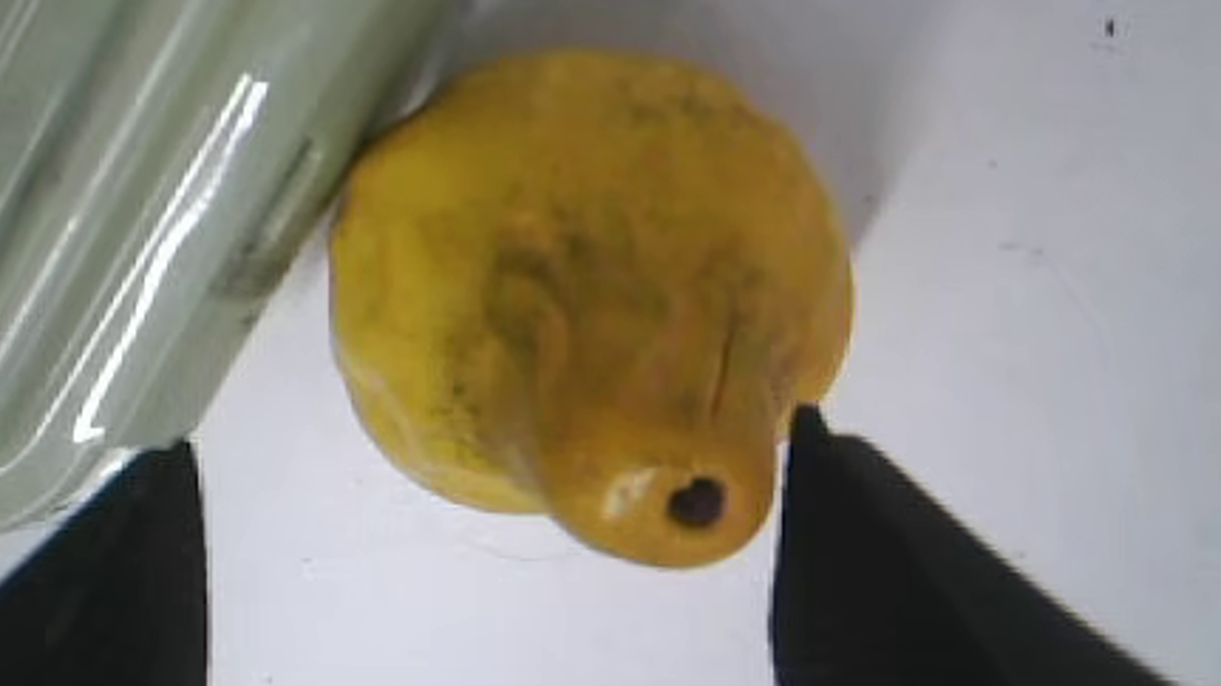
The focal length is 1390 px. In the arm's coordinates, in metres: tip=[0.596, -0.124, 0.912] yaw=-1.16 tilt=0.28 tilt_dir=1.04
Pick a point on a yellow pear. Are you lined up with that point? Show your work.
Yellow pear: pixel (590, 259)
Going straight down, the gripper lands at: (535, 406)
Gap right in the image ~ 0.005 m
Gap up in the image ~ 0.013 m
Image right, in the arm's axes = (cos(yaw), sin(yaw)) = (cos(-1.16), sin(-1.16)) = (0.399, -0.917)
Image up, in the arm's axes = (-sin(yaw), cos(yaw)) = (0.917, 0.399)
Move = gap right * image right + gap up * image up = 0.005 * (0.399, -0.917) + 0.013 * (0.917, 0.399) = (0.014, 0.001) m
New position = tip + move = (0.596, -0.124) + (0.014, 0.001) = (0.610, -0.123) m
Distance to move = sqrt(0.014**2 + 0.001**2) = 0.014 m
Lined up (within 0.02 m)? 0.014 < 0.02, so yes
